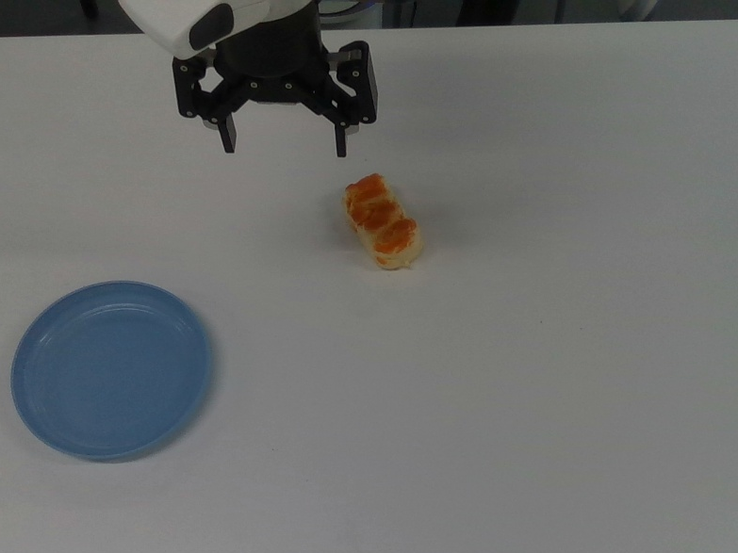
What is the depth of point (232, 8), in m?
0.501
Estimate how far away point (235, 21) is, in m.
0.510
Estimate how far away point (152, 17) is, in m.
0.493
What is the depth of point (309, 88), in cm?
62.0
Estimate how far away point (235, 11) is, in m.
0.504
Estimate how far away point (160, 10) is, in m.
0.492
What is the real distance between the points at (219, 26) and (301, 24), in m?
0.065
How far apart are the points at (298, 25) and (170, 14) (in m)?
0.092
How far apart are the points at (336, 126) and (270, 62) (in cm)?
10.0
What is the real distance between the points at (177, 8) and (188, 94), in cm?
14.2
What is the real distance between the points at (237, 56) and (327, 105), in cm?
9.0
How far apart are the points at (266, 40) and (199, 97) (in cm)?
12.2
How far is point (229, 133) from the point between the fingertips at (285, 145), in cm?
4.7
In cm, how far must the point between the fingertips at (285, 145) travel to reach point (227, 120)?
5.2
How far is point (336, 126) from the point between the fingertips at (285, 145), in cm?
6.1
